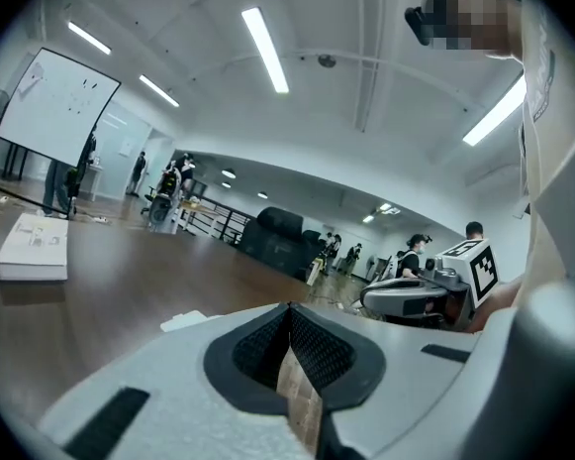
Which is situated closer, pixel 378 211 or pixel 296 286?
pixel 296 286

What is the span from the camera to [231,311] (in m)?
0.37

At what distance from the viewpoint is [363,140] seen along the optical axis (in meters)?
2.48

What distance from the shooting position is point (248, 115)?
3157 mm

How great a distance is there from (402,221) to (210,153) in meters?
5.94

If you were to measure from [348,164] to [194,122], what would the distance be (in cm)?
486.3

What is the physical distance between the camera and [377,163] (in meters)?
2.40

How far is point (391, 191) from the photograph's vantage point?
2303 mm

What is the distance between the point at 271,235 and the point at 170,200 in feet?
6.09

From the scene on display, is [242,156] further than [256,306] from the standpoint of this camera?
Yes

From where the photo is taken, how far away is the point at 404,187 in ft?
7.36

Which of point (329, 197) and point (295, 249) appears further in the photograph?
point (329, 197)

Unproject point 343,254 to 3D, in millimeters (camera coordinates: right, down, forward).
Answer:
(1728, 744, 4413)

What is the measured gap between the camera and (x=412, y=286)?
0.565 feet

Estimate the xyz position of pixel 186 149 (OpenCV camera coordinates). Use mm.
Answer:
(-3068, -2470, 3715)

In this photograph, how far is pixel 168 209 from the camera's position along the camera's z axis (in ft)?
6.24

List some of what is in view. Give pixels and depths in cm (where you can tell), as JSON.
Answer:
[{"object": "pack", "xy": [185, 321], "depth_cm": 23.5}, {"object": "box", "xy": [34, 247]}]

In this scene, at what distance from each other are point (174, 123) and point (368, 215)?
6607 mm
